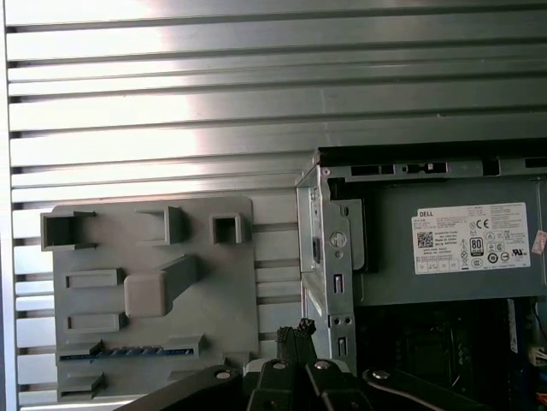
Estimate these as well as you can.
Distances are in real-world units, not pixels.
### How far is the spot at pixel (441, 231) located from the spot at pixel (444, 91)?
About 237mm.

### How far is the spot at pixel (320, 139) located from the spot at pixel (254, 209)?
About 107mm.

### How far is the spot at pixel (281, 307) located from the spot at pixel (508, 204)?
About 238mm.

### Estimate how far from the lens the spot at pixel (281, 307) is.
About 373mm.

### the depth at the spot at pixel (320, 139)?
About 380mm.

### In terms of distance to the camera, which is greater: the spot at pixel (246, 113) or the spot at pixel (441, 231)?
The spot at pixel (246, 113).

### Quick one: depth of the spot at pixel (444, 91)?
About 382mm.

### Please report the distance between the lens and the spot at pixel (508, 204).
About 221mm.

